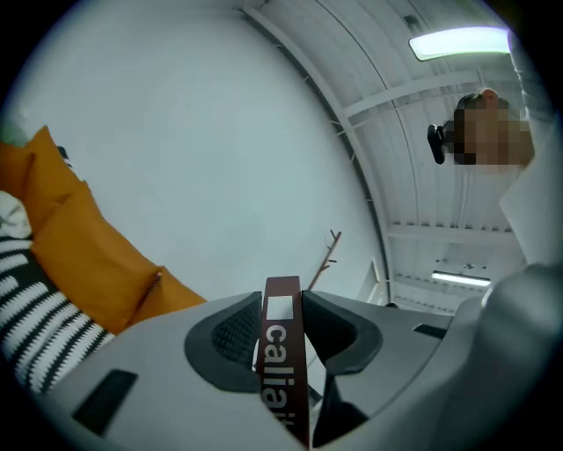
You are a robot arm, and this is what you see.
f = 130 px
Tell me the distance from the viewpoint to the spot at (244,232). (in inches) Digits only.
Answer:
31.7
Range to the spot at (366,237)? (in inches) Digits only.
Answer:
73.3
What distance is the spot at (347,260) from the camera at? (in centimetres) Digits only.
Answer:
153.6
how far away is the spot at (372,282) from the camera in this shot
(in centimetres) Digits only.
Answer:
254.5
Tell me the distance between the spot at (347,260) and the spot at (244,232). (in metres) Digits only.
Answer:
1.354
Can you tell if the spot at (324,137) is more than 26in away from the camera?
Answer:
Yes
